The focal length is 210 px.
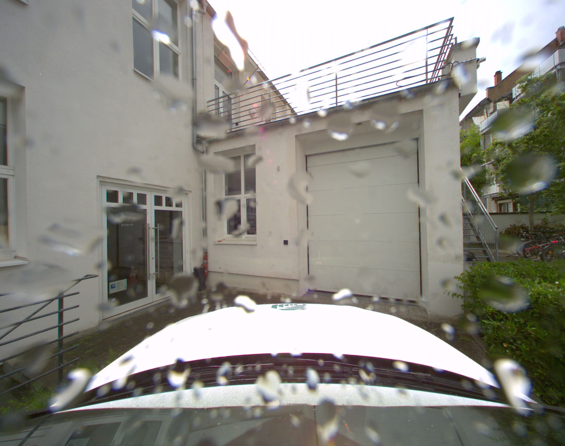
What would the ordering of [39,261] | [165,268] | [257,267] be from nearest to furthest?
[39,261]
[257,267]
[165,268]

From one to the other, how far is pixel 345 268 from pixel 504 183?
373 inches

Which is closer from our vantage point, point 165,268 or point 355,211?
point 355,211

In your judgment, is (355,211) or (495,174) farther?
(495,174)

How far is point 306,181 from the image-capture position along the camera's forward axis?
18.1ft

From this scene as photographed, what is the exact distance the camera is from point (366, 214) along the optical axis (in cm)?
483

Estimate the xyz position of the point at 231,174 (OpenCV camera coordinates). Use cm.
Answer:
(-155, -148, 668)

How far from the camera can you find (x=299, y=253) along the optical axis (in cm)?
490

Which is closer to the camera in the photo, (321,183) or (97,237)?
(97,237)

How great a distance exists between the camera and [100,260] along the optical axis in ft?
12.8

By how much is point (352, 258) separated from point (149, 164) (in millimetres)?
4993

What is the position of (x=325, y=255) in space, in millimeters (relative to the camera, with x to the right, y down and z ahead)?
(1072, 785, 5264)

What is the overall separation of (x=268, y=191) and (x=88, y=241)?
3.45 meters

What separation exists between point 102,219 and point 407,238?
5992 millimetres

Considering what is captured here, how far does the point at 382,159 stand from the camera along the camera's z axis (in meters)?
4.76

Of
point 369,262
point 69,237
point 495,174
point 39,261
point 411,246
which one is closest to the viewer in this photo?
point 39,261

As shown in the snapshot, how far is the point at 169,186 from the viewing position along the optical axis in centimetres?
516

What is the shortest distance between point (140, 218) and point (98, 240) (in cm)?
379

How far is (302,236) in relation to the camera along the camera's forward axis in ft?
17.3

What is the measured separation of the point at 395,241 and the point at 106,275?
575 cm

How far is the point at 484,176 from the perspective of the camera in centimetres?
1243

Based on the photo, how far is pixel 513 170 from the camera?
8.06 m

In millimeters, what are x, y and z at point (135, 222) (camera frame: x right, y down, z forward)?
(-4985, -12, 7405)
